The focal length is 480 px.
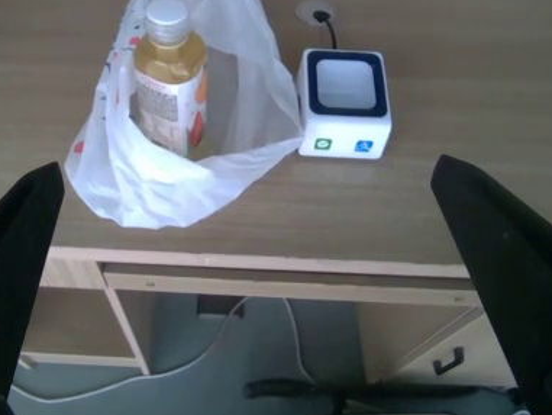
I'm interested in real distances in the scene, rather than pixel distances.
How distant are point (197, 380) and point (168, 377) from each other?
64 mm

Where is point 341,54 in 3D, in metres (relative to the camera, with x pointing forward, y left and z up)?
(0.538, -0.067, 0.165)

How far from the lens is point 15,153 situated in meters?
0.485

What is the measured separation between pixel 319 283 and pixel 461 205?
42.8cm

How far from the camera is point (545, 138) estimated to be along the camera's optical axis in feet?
1.966

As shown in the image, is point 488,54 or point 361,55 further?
point 488,54

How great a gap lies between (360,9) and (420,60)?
0.119 meters

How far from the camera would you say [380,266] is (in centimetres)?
48.1

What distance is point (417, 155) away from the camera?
55.9 centimetres

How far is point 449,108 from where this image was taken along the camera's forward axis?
0.607 m

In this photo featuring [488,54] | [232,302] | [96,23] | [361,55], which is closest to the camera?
[361,55]

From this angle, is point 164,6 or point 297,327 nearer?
point 164,6

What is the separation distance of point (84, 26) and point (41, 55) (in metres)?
0.076

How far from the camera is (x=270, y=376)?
3.537 feet

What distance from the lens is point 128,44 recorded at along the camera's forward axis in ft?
1.298

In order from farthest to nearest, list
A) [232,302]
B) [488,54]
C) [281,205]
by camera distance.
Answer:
[232,302], [488,54], [281,205]

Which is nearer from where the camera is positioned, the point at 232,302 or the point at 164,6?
the point at 164,6

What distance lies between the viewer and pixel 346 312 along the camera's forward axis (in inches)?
47.11

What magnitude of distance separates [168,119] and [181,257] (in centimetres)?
13.0

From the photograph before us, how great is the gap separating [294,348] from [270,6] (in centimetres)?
74.5

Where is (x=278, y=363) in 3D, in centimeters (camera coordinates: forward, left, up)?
(109.7, 0.1, -34.6)

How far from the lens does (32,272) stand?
104 millimetres

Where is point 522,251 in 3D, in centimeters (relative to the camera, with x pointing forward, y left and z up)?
(10.5, -4.8, -0.9)
